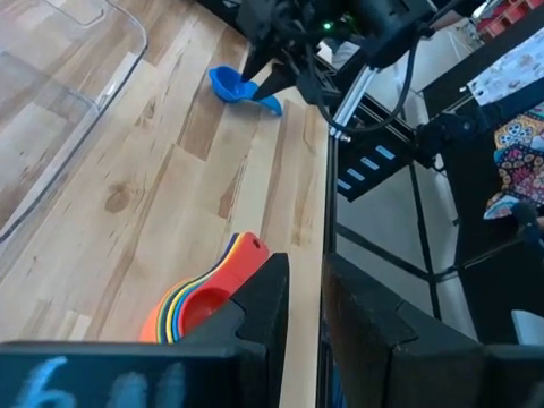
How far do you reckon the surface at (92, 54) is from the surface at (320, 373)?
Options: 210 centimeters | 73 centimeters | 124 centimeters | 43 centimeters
43 centimeters
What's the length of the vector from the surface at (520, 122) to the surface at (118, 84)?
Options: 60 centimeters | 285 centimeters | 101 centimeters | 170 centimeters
285 centimeters
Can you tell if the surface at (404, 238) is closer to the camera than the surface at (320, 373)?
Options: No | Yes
No
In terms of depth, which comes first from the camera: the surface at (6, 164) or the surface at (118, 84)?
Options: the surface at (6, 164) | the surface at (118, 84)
the surface at (6, 164)
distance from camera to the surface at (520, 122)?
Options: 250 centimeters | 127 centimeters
250 centimeters
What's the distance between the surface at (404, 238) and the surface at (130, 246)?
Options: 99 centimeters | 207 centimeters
207 centimeters
